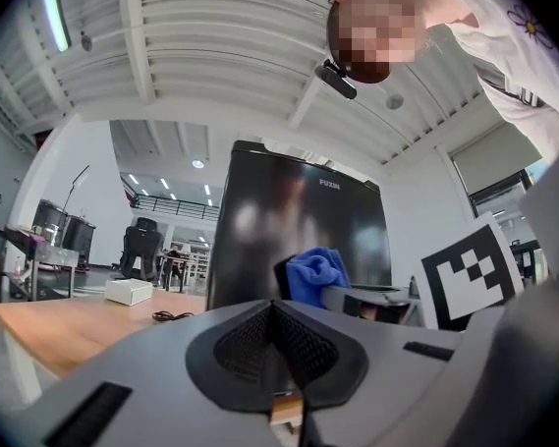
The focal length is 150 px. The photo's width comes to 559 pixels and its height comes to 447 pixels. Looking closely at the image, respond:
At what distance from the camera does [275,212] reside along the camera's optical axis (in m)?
0.255

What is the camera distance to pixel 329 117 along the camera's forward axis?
178.3cm

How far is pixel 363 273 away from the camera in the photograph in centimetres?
28.1

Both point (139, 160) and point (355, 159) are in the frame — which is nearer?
point (355, 159)

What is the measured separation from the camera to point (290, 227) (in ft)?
0.838

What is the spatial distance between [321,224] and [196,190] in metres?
6.506

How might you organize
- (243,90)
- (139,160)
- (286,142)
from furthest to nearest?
1. (139,160)
2. (286,142)
3. (243,90)

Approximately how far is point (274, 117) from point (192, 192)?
520.2 centimetres

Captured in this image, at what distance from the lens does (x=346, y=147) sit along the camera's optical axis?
215.3 cm

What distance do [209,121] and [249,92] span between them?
1.995 ft

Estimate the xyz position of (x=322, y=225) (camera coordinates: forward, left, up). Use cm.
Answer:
(27.8, -8.2, -0.4)

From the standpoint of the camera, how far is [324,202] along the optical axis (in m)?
0.294

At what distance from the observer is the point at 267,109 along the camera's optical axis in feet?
5.600

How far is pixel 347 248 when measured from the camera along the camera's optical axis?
0.284m

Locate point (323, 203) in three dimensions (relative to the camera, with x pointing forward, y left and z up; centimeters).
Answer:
(29.3, -8.9, 4.0)

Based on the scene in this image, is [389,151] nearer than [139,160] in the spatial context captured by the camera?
Yes

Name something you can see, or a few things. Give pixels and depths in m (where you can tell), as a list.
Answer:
- black cable [170, 317]
- cloth [316, 271]: 0.182 m
- white box [131, 292]

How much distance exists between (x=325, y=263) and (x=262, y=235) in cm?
10.6
